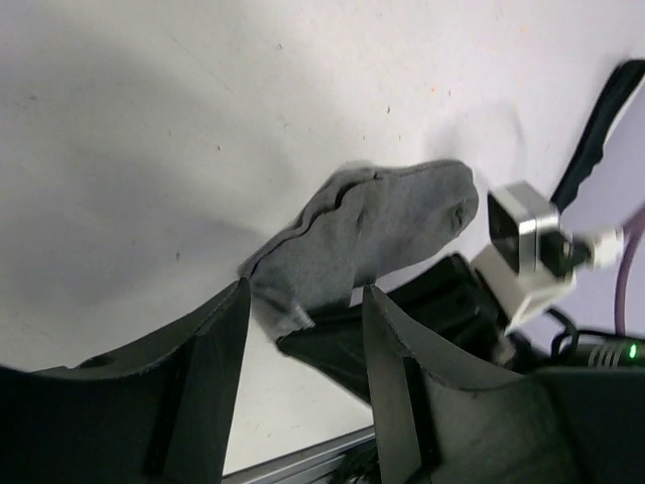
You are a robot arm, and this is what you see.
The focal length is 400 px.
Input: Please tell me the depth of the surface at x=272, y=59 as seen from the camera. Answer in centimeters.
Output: 16.0 centimeters
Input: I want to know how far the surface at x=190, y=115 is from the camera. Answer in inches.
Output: 5.8 inches
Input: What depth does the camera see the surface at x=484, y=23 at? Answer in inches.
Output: 9.9 inches
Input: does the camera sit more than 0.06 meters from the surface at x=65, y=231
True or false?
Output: True
